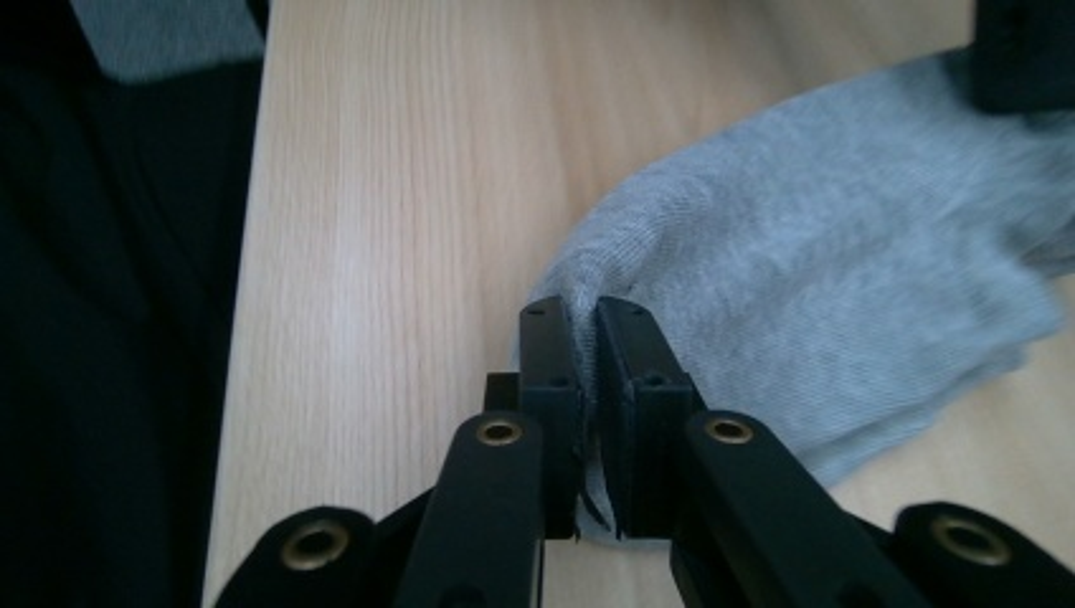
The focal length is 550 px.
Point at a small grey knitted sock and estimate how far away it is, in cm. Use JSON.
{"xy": [837, 247], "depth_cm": 13.4}
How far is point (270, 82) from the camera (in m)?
0.157
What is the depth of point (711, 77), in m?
0.179
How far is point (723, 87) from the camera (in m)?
0.178
